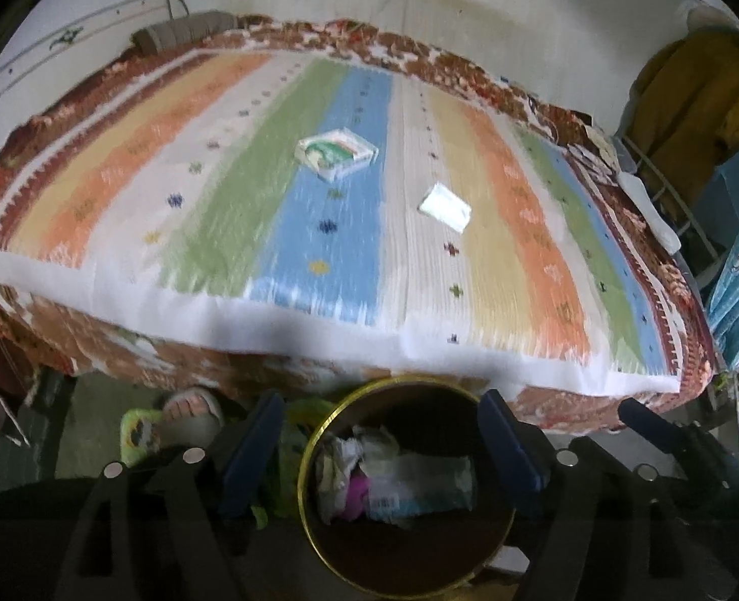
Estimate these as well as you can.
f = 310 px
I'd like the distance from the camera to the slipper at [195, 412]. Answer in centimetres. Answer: about 42.6 cm
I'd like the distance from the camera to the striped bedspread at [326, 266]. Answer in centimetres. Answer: about 30.0 cm
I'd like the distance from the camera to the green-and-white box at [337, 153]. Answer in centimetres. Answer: about 37.5 cm
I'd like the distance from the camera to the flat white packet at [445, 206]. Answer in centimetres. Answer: about 38.7 cm
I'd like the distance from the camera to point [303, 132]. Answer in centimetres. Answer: about 43.1 cm
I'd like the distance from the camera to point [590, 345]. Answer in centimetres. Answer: about 36.2 cm
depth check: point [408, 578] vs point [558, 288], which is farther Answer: point [558, 288]
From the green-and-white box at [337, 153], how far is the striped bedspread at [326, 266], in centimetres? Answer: about 17.8 cm
